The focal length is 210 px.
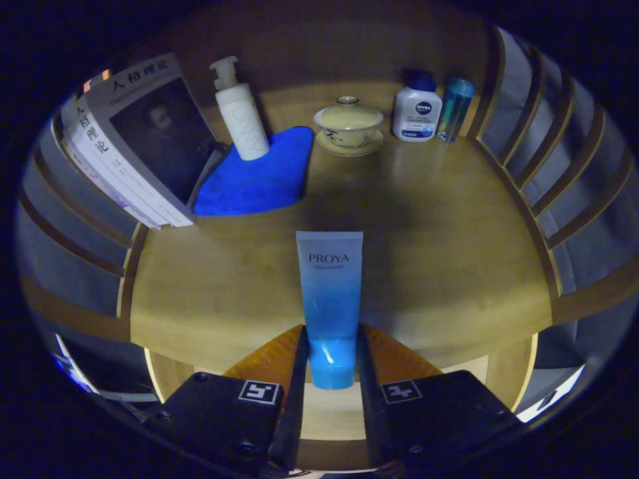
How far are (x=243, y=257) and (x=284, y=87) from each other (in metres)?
0.24

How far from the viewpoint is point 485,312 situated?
0.458 ft

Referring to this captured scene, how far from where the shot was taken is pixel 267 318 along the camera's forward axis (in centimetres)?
16.9

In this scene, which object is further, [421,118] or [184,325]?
[421,118]

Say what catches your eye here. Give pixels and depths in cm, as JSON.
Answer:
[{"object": "wooden countertop", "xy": [448, 233], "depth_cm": 18.5}, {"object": "blue cloth", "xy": [259, 180], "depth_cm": 23.1}, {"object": "blue tube", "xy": [329, 299], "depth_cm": 11.6}, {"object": "lidded cup", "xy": [347, 126], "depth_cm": 19.9}]

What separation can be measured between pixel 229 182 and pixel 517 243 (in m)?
0.35

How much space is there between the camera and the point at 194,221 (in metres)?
0.24

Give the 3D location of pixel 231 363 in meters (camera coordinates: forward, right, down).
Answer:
(0.150, -0.083, 0.127)

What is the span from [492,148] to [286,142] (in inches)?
11.97

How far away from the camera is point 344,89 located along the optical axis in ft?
0.68

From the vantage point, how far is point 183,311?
17.9cm

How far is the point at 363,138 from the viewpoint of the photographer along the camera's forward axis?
219 mm

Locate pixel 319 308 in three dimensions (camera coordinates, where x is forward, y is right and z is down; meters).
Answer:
(0.117, 0.000, 0.045)

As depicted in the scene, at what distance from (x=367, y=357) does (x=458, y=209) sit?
0.20m

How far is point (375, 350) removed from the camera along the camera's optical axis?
0.10m

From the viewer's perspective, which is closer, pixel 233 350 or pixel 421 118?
pixel 233 350

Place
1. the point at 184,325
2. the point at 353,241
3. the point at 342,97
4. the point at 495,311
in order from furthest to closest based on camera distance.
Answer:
the point at 342,97, the point at 184,325, the point at 495,311, the point at 353,241

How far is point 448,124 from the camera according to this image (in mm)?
230
